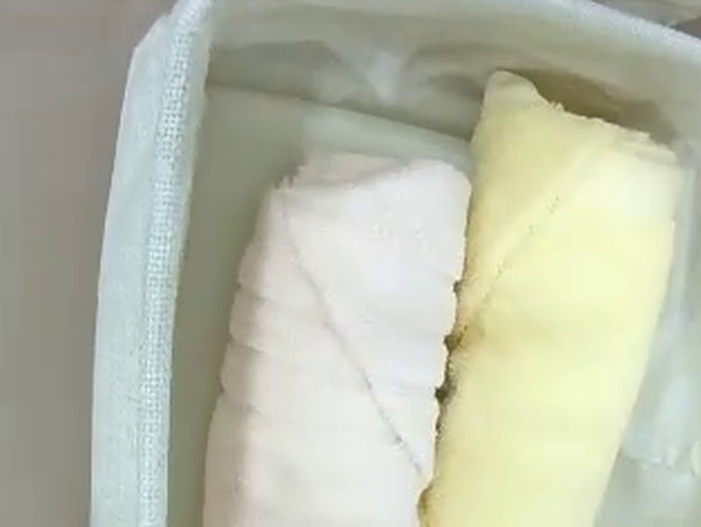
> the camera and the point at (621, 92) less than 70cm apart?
yes
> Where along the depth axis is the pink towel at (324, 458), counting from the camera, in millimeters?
257mm
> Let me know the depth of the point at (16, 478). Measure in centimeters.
28.8cm
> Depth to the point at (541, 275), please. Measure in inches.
10.1in
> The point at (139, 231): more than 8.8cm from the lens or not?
yes
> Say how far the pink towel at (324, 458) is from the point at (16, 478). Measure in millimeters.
128mm
